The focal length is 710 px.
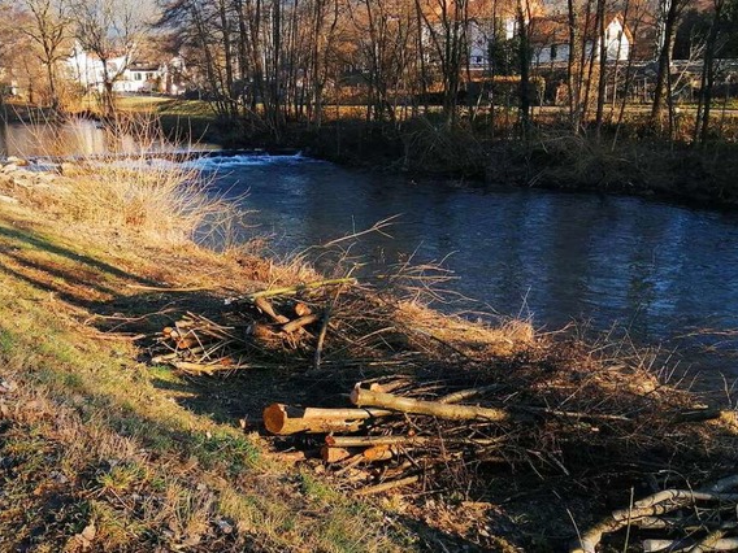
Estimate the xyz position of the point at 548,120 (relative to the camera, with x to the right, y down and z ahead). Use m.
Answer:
(8.22, -7.15, 32.31)

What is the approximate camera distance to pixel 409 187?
2857cm

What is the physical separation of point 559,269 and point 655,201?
35.7ft

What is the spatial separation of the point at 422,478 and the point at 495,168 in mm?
25649

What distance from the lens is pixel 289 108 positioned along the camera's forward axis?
142 ft

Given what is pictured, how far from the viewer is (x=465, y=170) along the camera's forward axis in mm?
30859

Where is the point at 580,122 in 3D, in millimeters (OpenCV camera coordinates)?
(9138, -6665, 30627)

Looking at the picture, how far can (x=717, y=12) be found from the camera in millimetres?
26814

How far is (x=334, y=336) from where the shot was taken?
7768 millimetres

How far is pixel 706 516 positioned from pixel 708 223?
18.5m

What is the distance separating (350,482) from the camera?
5554 mm

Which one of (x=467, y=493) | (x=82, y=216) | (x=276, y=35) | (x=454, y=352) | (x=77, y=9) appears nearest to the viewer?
(x=467, y=493)

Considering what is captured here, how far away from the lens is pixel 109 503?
381cm

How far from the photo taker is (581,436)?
244 inches

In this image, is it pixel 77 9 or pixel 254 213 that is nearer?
pixel 254 213

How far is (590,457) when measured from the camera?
20.4 ft

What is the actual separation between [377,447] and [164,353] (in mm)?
2875

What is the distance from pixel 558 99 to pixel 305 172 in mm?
14540

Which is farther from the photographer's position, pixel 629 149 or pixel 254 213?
pixel 629 149

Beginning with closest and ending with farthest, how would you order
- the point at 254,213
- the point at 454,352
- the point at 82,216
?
1. the point at 454,352
2. the point at 82,216
3. the point at 254,213

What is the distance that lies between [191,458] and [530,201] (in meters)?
22.0

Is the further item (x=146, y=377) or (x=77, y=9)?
(x=77, y=9)

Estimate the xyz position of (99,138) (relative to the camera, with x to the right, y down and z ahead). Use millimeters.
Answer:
(-6800, -3491, 17803)
